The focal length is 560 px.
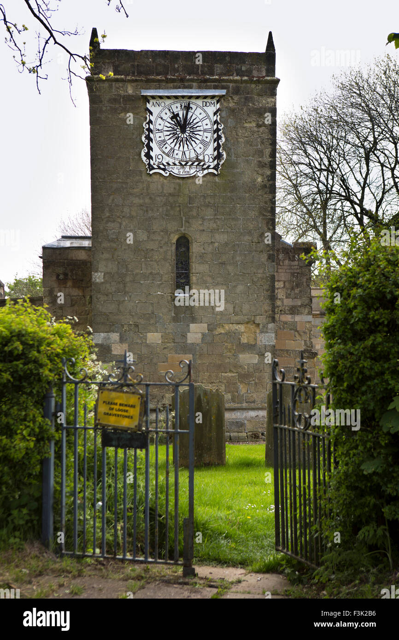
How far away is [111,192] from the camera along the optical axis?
12.6 m

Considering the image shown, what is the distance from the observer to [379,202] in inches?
917

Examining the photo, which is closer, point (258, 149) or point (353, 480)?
point (353, 480)

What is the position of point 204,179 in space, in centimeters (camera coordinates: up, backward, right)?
(317, -1269, 11)

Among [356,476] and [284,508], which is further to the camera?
[284,508]

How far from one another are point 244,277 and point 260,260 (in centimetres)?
53

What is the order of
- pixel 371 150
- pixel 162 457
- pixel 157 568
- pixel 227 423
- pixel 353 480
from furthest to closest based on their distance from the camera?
pixel 371 150, pixel 227 423, pixel 162 457, pixel 157 568, pixel 353 480

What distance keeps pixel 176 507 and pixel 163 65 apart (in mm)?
10737

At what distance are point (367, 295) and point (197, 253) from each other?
8.68 m

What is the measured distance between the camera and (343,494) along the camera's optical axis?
420cm

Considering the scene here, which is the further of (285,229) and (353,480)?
(285,229)

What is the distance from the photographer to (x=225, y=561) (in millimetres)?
5328

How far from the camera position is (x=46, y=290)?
13555mm

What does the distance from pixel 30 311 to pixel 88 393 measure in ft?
3.94

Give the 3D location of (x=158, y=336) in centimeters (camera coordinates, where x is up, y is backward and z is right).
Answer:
(-37, -1253, -91)

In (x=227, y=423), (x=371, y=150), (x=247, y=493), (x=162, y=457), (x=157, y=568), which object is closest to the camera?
(x=157, y=568)

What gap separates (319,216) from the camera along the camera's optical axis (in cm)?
2417

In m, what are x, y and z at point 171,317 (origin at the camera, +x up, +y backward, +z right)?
(0.07, -12.57, -0.64)

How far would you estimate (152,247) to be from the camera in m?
12.6

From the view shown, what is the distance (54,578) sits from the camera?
4.43 m

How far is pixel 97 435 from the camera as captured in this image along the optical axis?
5.98m

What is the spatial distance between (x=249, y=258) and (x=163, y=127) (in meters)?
3.53

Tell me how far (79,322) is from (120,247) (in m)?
2.23
